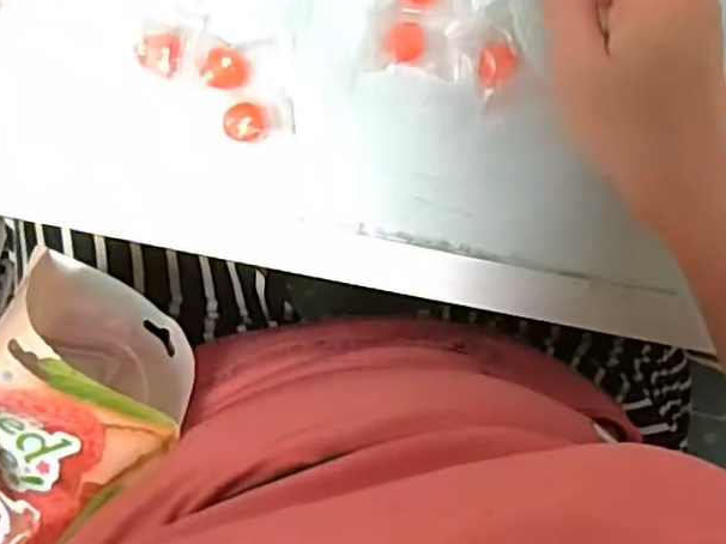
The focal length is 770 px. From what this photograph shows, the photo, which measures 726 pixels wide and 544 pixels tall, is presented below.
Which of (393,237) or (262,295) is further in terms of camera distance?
(262,295)

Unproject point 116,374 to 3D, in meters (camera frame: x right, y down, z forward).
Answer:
(-0.130, 0.054, 0.425)

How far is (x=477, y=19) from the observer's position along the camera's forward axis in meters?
0.367

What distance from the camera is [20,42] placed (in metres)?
0.374

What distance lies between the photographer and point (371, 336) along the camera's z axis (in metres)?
0.406

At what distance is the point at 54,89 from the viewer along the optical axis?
1.229 ft

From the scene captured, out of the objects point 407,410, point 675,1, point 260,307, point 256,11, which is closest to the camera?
point 675,1

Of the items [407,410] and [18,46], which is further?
[18,46]

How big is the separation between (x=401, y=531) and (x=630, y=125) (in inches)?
6.61

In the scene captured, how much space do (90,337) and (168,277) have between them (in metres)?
0.089

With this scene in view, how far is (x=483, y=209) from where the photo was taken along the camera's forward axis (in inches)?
15.23

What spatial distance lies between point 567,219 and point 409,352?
0.338 feet

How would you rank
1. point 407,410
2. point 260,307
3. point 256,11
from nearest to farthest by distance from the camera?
point 407,410
point 256,11
point 260,307

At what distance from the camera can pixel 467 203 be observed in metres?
0.386

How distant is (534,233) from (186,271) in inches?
8.96

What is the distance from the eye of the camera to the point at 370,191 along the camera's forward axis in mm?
383

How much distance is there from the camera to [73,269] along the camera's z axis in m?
0.386

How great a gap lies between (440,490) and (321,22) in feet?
0.773

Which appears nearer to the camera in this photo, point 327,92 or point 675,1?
point 675,1

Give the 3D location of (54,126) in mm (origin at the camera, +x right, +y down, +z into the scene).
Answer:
(-146, -70, 375)

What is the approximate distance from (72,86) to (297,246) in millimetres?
131

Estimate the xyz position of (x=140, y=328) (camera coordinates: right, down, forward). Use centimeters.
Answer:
(-11.2, 2.8, 40.3)

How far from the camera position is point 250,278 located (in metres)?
0.527
